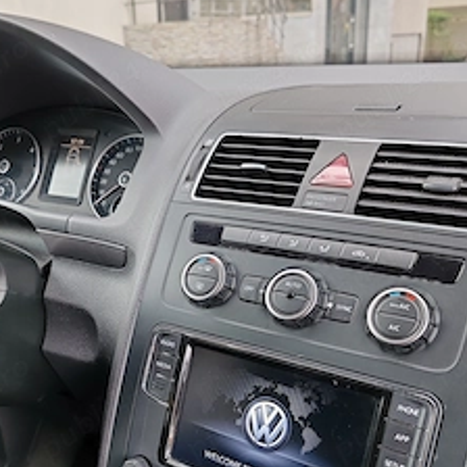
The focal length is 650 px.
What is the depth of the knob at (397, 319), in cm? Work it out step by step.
Opposite edges: (365, 319), (439, 319)
Physical size ≈ 4.5 cm
Apparent size = 439 - 365 = 74 px
Depth = focal length * physical size / apparent size = 650 * 4.5 / 74 = 39.5 cm
